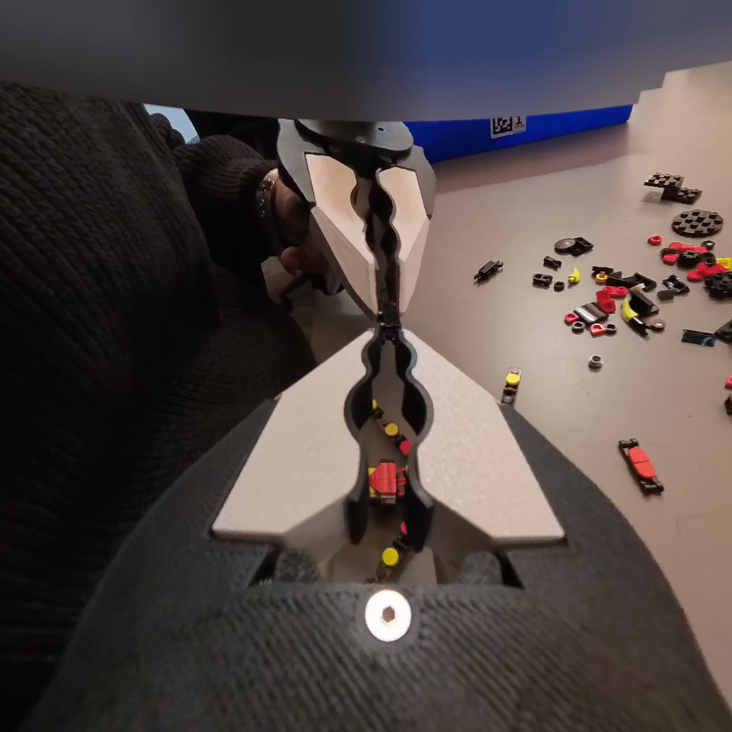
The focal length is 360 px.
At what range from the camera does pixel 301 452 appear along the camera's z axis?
0.08 meters

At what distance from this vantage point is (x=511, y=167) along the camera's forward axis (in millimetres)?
412

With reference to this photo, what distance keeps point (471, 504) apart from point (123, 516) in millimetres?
168

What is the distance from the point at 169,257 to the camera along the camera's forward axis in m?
0.21

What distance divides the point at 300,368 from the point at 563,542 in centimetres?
25.4

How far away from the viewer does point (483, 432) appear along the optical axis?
83 mm

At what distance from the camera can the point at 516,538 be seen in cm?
6.2

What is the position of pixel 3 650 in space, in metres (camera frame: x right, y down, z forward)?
(-0.123, 0.097, 0.135)

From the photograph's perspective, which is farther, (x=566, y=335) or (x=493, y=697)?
(x=566, y=335)

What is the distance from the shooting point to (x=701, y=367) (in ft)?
0.66

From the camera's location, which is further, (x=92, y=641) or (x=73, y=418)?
(x=73, y=418)

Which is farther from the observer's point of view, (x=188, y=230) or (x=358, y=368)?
(x=188, y=230)

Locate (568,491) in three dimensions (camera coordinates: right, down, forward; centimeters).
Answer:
(4.0, 2.5, 6.9)

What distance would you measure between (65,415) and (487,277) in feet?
0.93

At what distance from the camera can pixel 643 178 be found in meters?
0.33

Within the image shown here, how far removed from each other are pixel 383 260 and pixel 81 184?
0.435 ft

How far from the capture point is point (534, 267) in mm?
298

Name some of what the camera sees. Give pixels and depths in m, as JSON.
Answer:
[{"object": "round black plate", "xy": [698, 223], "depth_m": 0.267}, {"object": "dark knit sleeve", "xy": [97, 282], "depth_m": 0.158}, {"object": "red block", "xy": [385, 477], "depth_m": 0.197}]
